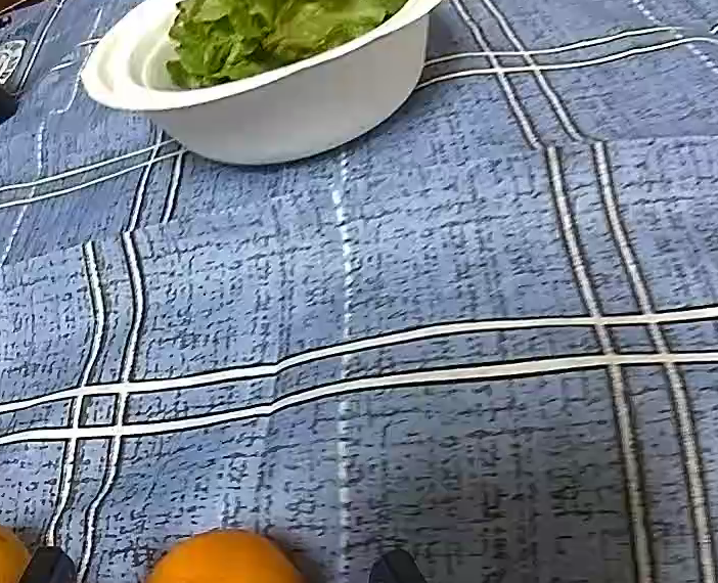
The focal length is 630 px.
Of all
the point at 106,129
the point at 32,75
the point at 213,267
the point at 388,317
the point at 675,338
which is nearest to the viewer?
the point at 675,338

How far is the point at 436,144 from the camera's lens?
0.222 metres

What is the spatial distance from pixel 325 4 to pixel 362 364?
0.138 meters

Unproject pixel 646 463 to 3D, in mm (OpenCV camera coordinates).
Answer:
(69, 36, 132)

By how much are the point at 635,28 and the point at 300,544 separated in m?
0.252

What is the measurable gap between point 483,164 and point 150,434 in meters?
0.132

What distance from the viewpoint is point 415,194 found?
19.6cm

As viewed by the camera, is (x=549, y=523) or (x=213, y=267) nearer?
(x=549, y=523)

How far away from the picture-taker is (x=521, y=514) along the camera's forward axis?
0.434 ft

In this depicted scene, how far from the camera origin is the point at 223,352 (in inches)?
7.21

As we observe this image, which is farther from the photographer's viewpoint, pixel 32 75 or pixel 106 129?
pixel 32 75

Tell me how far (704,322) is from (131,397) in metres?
0.168

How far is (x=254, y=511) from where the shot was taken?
0.145 m

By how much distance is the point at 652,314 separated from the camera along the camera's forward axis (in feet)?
0.517

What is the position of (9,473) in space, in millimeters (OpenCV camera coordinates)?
(-108, 55, 167)

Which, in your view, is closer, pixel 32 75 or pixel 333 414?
pixel 333 414

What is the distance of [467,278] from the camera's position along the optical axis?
18.0 cm

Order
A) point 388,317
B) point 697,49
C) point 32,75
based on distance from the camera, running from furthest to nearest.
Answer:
point 32,75
point 697,49
point 388,317

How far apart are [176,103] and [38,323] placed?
9.5cm

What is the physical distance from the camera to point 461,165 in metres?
0.198

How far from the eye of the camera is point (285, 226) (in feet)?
0.662

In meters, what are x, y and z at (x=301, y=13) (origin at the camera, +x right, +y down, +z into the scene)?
(-0.017, -0.104, 0.218)

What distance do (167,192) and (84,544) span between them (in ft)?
0.479
